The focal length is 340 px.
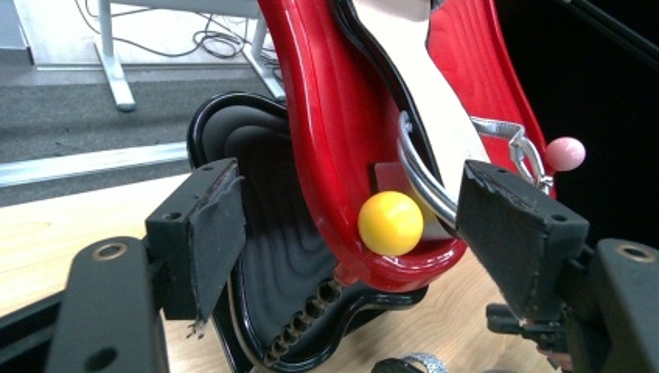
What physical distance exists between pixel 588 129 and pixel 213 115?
113.6 centimetres

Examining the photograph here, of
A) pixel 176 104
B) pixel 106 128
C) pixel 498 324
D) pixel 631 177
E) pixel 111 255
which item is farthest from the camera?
pixel 176 104

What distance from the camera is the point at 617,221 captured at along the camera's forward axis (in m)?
0.985

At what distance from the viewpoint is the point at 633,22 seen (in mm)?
941

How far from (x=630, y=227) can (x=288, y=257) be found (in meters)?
1.080

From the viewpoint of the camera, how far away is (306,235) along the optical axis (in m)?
0.401

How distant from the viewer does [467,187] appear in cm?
10.3

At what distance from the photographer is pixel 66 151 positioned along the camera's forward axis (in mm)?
1213

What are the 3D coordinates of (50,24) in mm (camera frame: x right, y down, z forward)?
(-1321, -770, 1585)

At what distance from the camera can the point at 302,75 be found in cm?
18.4

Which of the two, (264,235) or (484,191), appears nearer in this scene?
(484,191)

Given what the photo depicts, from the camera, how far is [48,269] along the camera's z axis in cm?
38.7

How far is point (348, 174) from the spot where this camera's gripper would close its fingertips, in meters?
0.086

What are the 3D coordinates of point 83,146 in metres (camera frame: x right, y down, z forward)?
(-0.921, -0.149, 1.251)

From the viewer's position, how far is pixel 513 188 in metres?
0.089

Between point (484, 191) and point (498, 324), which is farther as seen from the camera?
point (498, 324)

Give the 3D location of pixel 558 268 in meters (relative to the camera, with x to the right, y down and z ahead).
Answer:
(0.052, 0.019, 0.076)

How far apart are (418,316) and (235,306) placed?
0.340 metres

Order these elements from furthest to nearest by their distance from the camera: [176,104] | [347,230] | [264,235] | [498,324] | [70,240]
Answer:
[176,104]
[498,324]
[70,240]
[264,235]
[347,230]

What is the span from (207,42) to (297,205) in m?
1.983

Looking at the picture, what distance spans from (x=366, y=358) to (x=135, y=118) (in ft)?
4.616

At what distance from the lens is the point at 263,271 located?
0.358 metres

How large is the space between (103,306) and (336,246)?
133 mm

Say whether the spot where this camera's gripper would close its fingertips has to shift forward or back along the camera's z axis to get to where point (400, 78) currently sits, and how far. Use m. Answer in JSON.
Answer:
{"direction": "forward", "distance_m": 0.071}

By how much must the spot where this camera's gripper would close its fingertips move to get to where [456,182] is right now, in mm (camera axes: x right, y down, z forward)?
(58, 3, 58)

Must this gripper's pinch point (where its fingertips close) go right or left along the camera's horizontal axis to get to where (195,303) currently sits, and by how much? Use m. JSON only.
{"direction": "left", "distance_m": 0.034}
